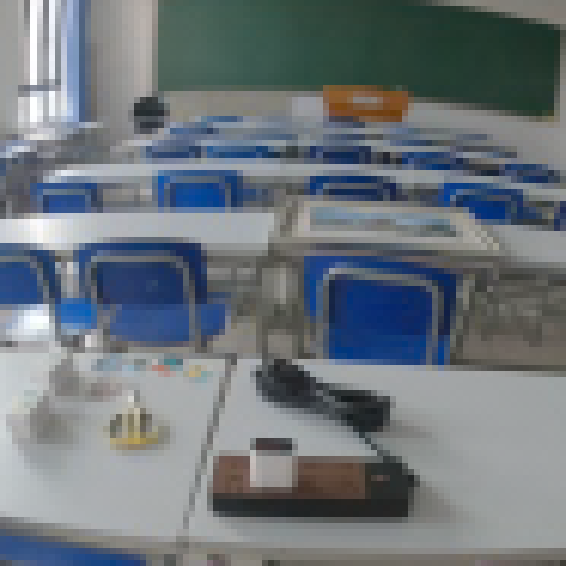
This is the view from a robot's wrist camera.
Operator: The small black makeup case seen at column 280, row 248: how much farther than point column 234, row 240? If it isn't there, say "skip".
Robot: skip
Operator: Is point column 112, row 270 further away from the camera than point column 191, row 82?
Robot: no
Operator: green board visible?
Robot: yes
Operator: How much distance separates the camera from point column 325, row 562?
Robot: approx. 0.51 metres
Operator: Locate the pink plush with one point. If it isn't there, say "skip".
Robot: skip
